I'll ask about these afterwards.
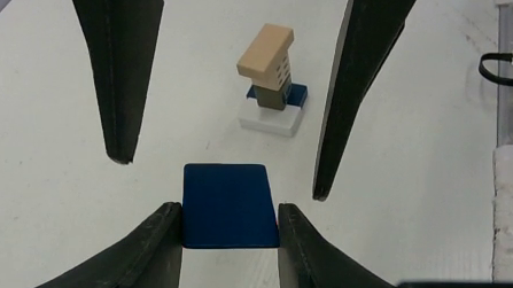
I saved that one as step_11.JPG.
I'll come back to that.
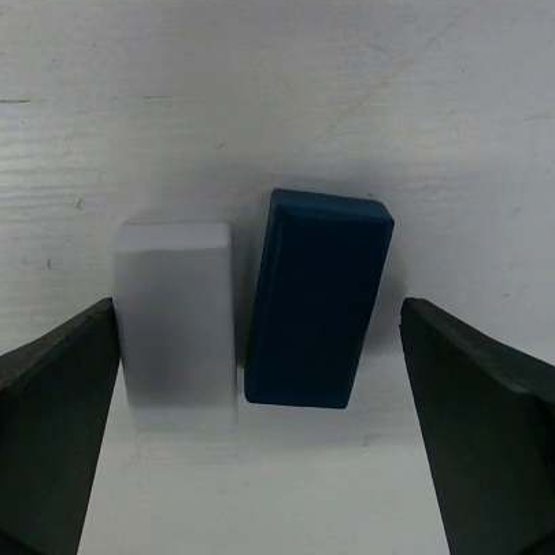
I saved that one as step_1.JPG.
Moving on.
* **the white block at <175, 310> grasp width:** 3 cm.
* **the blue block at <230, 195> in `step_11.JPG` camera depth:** 15 cm.
